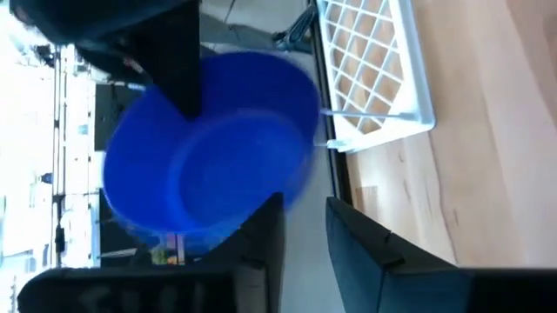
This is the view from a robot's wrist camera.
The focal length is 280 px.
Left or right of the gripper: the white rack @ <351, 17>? Right.
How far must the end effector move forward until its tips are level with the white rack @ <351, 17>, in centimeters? 29.4 centimeters.
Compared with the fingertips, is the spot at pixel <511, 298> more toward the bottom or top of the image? Bottom.
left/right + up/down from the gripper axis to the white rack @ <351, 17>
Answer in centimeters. 7.6 centimeters to the right, then 10.2 centimeters up.
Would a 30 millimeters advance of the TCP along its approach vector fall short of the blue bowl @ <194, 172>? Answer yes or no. Yes.
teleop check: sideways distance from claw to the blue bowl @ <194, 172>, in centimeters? 6.6 centimeters to the left.
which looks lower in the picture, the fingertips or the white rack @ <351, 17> The fingertips.
